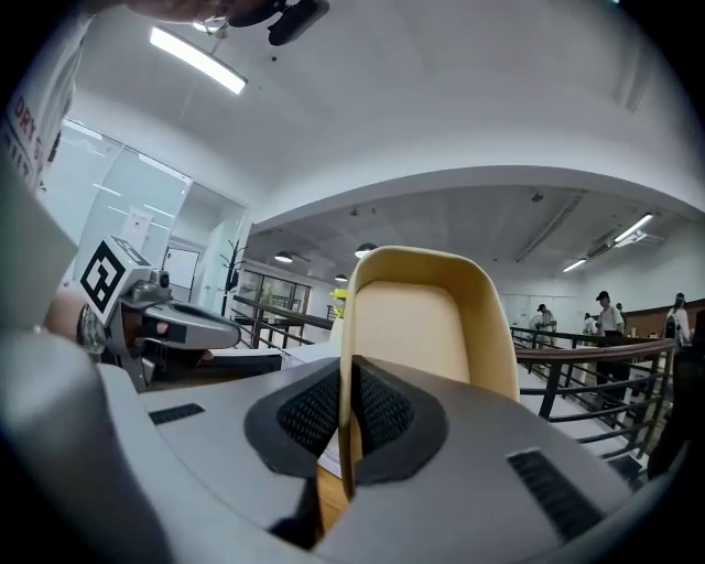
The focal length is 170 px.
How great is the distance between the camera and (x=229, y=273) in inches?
75.65

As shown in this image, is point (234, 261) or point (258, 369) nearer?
point (258, 369)

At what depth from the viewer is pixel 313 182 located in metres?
1.754

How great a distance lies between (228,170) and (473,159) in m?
2.927

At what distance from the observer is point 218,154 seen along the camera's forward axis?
165.5cm

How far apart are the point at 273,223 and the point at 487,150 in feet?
8.289

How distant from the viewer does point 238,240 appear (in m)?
2.114

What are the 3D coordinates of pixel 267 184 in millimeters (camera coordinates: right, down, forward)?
(-1438, -1587, 2373)

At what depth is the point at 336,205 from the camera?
65.25 inches

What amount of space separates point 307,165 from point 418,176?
5.157ft

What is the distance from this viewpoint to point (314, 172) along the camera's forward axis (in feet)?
5.915

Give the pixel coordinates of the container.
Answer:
(424, 321)

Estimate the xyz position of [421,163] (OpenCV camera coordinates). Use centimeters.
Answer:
(51.6, -89.0, 107.5)

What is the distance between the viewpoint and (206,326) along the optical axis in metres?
0.131

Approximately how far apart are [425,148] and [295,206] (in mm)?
1475

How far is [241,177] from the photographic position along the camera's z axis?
2.020m

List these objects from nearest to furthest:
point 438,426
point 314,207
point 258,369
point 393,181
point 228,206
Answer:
point 438,426 < point 258,369 < point 393,181 < point 314,207 < point 228,206

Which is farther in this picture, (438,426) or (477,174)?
(477,174)
